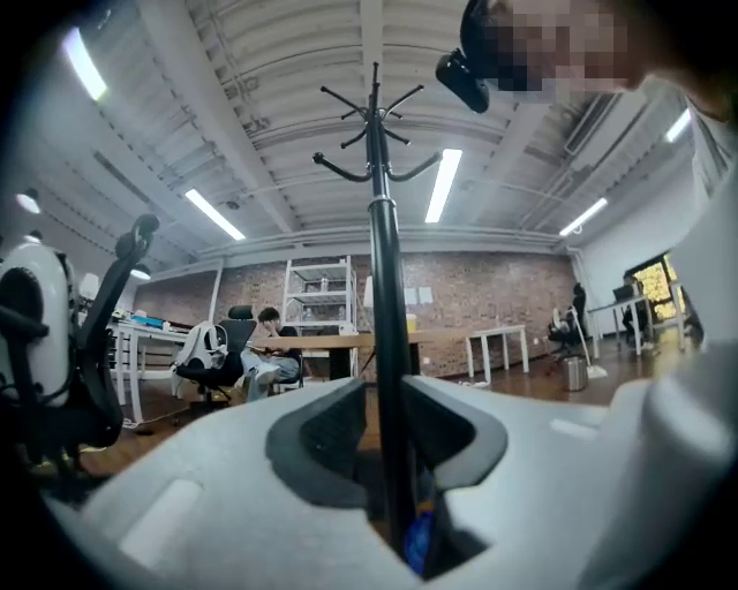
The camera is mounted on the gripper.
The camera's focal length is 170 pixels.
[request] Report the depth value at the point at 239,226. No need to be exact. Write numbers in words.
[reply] Nine feet.
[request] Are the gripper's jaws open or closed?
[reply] At least partly open
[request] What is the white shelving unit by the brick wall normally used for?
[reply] It is normally used for storing or displaying things.
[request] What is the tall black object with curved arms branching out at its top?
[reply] A coat stand
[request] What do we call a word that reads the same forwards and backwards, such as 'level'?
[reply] A word that reads the same in both directions is called a palindrome.
